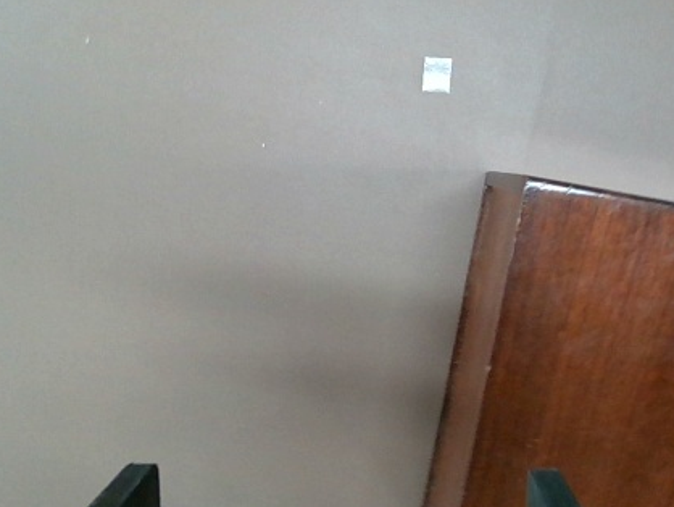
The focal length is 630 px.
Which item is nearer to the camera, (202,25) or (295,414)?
(202,25)

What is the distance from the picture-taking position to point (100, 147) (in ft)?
1.911

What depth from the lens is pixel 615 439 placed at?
0.356 metres

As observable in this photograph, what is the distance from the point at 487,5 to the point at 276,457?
455 millimetres

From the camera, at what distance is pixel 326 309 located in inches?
22.78

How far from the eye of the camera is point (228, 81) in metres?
0.561

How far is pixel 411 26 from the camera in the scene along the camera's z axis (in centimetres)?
53.6

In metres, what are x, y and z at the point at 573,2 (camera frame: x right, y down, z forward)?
(0.203, -0.216, 0.518)

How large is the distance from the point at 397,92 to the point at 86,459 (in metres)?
0.459

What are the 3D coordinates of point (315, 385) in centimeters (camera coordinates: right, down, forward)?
(-2.0, 12.3, 58.9)

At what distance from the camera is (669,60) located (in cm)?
51.6

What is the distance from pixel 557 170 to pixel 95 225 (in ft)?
1.387

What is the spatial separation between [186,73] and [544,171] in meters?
0.330

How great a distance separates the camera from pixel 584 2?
51.7cm

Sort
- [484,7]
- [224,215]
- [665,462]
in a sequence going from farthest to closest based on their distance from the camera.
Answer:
[224,215], [484,7], [665,462]

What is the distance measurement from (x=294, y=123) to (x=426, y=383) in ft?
0.871

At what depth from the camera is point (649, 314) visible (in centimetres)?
34.4

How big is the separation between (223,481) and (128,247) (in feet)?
0.791

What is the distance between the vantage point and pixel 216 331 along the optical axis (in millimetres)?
594

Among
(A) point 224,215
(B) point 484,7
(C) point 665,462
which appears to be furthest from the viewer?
(A) point 224,215

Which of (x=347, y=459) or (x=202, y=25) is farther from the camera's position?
(x=347, y=459)

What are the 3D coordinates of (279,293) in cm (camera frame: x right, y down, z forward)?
(-5.2, 3.6, 58.2)
